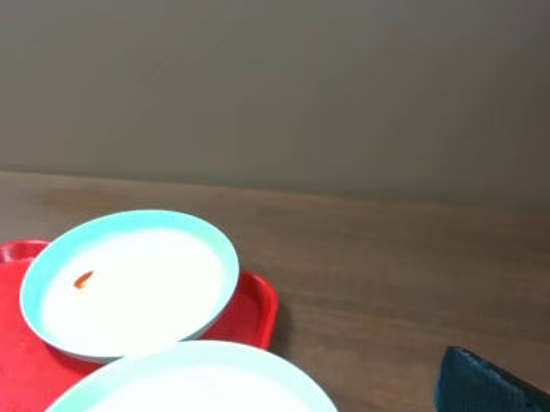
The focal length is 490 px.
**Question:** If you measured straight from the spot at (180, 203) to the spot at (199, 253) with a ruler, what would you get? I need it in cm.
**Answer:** My estimate is 16.8 cm.

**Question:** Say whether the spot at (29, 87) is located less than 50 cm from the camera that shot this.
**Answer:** no

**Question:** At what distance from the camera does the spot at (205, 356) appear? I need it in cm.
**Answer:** The depth is 31.7 cm.

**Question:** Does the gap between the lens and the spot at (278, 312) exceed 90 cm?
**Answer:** no

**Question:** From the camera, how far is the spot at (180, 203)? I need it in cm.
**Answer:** Estimated at 59.7 cm.

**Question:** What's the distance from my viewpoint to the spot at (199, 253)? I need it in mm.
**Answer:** 443 mm or so.

